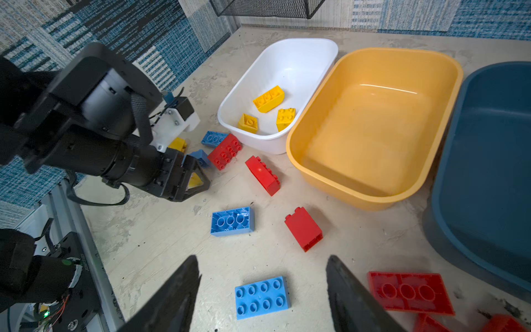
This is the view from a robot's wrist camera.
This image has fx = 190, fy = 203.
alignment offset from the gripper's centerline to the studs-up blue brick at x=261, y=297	0.2 cm left; 14.8 cm down
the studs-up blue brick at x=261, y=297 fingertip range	16.5 cm
